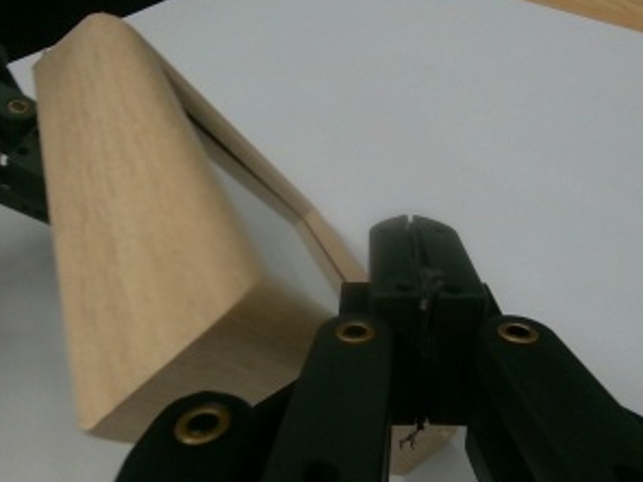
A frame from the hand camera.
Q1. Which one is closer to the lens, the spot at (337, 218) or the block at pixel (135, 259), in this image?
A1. In this photo, of the spot at (337, 218) and the block at pixel (135, 259), the one closer to the camera is the block at pixel (135, 259).

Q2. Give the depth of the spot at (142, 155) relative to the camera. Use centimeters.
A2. The spot at (142, 155) lies at roughly 7.9 centimeters from the camera.

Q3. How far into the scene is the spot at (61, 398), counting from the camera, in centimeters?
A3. The spot at (61, 398) has a depth from the camera of 20.0 centimeters.

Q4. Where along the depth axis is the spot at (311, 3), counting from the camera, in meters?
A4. In this image, the depth of the spot at (311, 3) is roughly 0.408 meters.

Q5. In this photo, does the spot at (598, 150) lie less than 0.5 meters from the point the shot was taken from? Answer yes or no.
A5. Yes.

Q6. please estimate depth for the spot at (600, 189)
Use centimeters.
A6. In this image, the depth of the spot at (600, 189) is roughly 22.0 centimeters.

